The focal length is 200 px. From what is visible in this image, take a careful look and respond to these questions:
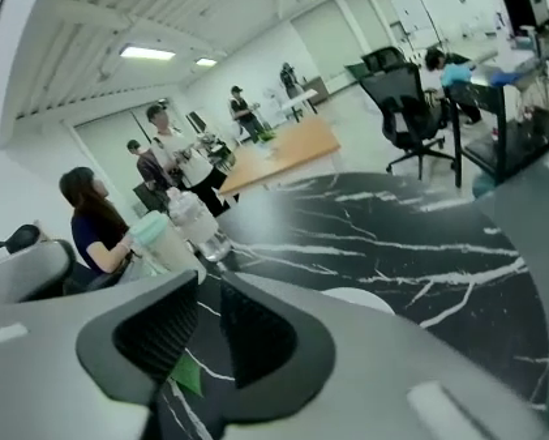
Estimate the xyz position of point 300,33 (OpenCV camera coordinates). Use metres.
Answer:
(1.146, -5.223, 4.297)

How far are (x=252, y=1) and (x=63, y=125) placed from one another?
14.340 feet

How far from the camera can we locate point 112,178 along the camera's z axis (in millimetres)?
2772

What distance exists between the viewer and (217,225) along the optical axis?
1.558 feet

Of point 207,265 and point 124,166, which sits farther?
point 124,166

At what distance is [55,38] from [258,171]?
2477 mm

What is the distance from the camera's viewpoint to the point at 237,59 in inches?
177.98

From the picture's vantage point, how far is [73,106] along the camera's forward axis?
1.842 meters

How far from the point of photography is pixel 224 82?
485.5cm

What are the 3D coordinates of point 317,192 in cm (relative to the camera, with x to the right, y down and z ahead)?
(11.4, -6.9, 53.0)

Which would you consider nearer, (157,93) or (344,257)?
(344,257)

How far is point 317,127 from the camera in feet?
5.757

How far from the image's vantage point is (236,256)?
0.484 metres

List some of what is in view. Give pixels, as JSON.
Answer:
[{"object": "plate", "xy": [355, 300]}]

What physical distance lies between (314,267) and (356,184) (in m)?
0.233

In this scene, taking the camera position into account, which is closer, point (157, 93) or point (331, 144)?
point (331, 144)

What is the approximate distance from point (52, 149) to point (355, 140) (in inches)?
187.70

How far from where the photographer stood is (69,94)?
1536mm
